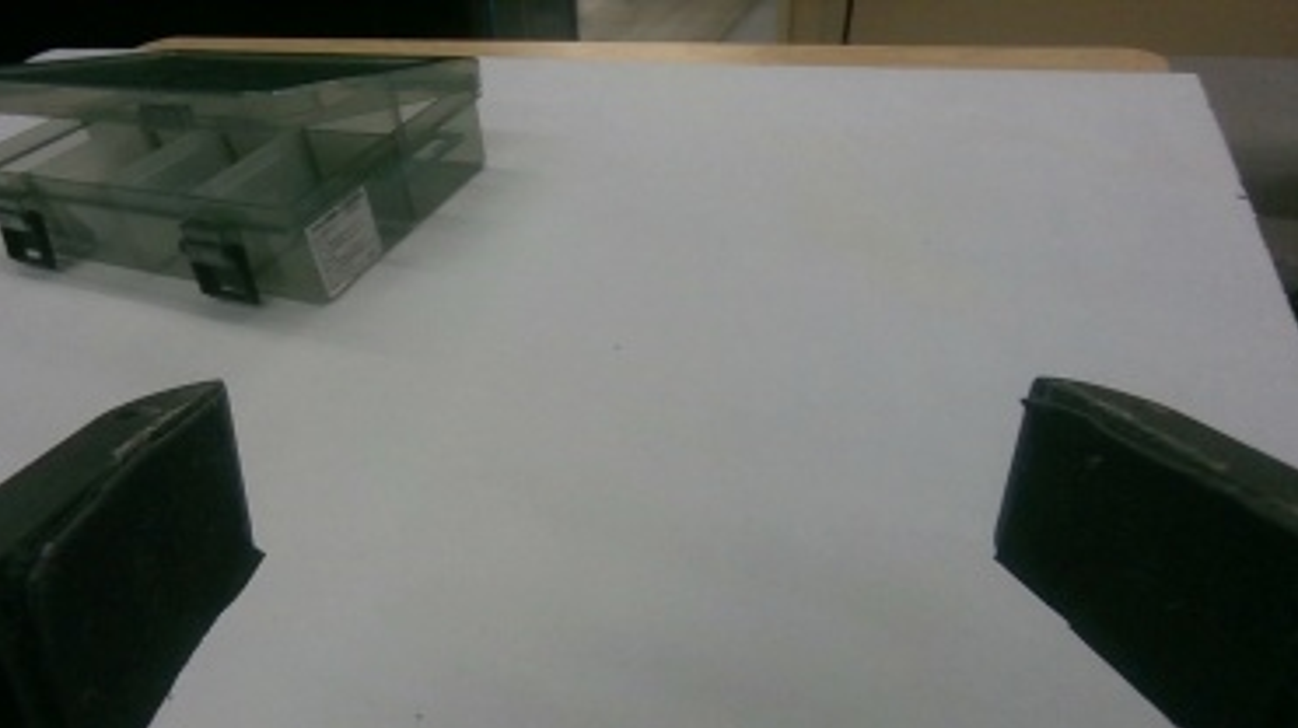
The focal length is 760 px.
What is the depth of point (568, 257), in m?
0.30
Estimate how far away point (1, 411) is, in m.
0.27
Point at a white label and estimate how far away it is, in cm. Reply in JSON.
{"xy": [341, 236], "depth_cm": 28.9}
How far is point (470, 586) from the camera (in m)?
0.18
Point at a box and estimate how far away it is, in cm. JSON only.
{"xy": [239, 169], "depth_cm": 30.0}
